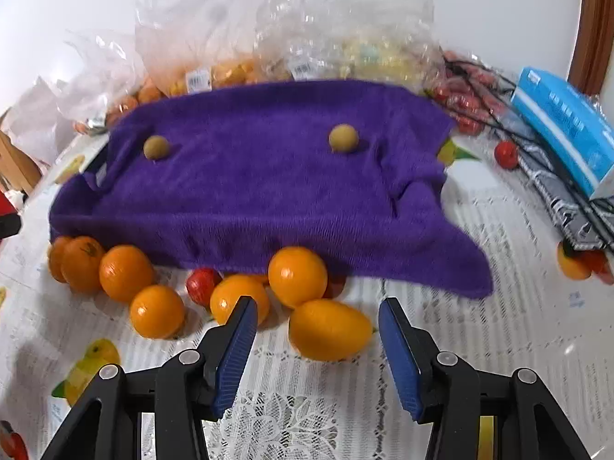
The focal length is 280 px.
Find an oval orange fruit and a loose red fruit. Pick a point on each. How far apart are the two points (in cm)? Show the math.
Oval orange fruit: pixel (329, 330), depth ~ 12.7 cm
Loose red fruit: pixel (506, 154), depth ~ 21.7 cm
Difference in the image plane ~ 20.9 cm
Depth difference = 21.7 - 12.7 = 9.0 cm
Total distance = sqrt(difference in the image plane**2 + depth difference**2) = sqrt(20.9**2 + 9.0**2) = 22.8 cm
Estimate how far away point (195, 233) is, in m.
0.163
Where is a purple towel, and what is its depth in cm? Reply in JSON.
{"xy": [267, 185], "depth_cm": 22.1}
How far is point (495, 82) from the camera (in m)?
0.277
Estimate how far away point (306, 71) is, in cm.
30.2
